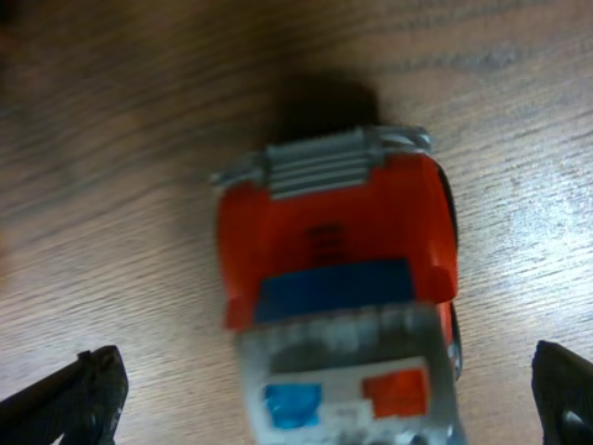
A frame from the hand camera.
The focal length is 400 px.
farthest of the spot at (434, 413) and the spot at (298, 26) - the spot at (298, 26)
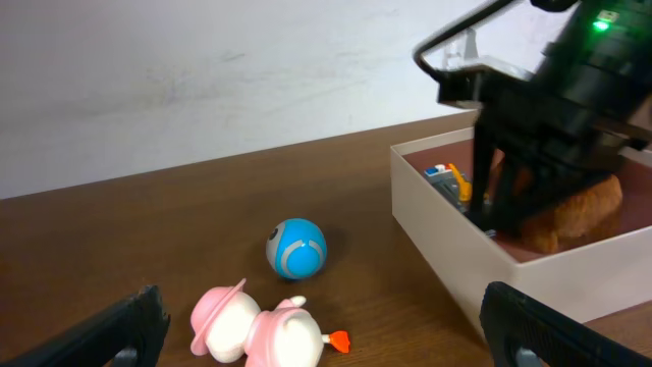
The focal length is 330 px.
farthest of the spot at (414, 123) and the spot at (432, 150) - the spot at (414, 123)
